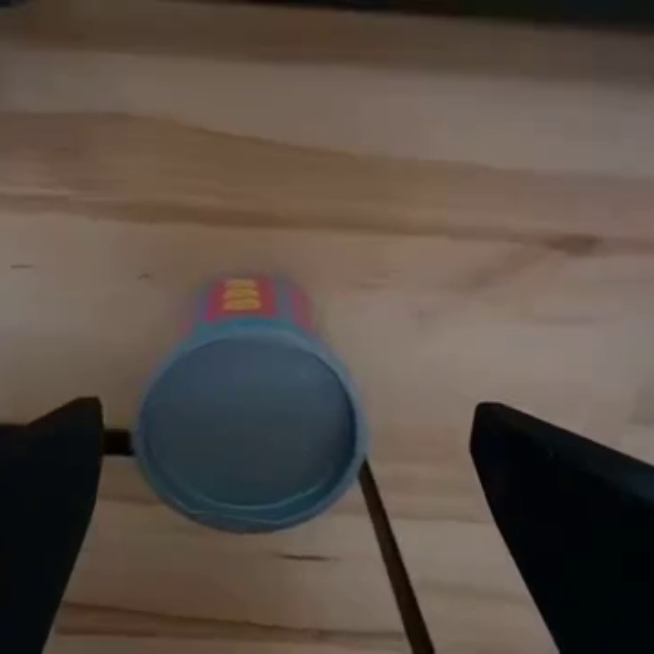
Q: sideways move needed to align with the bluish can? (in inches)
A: left by 0.4 inches
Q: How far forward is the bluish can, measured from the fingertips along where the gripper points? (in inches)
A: about 1.6 inches
